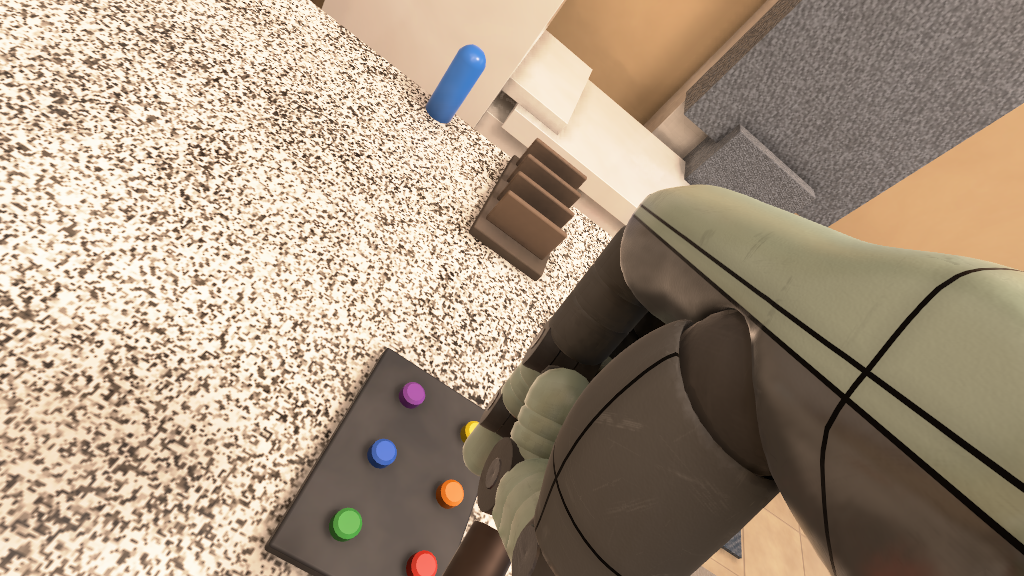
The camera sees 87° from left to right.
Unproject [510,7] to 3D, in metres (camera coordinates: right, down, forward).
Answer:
(-0.003, -0.581, 1.127)

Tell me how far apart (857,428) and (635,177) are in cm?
141.9

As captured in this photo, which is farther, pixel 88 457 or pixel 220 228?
pixel 220 228

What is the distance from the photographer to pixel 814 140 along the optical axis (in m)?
1.470

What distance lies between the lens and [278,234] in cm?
38.9

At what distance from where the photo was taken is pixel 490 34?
117.4 cm

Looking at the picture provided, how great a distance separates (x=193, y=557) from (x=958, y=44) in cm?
168.3

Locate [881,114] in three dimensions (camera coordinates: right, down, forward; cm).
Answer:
(94.0, -44.1, 138.5)

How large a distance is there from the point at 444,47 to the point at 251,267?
3.297 ft

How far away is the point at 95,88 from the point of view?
369mm

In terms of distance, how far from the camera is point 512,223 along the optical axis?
19.72 inches

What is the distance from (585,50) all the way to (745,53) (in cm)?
51.7

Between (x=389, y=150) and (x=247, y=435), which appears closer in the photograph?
(x=247, y=435)

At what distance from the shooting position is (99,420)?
274 millimetres

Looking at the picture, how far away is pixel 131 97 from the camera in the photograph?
38.1cm

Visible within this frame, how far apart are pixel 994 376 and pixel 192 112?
470mm

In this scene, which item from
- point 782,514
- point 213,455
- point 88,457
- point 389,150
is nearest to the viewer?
point 88,457

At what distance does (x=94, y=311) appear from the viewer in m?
0.298

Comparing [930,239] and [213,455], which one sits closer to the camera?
[213,455]

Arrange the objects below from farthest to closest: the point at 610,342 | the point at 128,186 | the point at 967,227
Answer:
the point at 967,227
the point at 128,186
the point at 610,342

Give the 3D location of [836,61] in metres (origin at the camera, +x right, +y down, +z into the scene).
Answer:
(0.796, -0.556, 1.336)

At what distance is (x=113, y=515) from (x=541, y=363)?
0.231m

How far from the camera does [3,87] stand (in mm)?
335
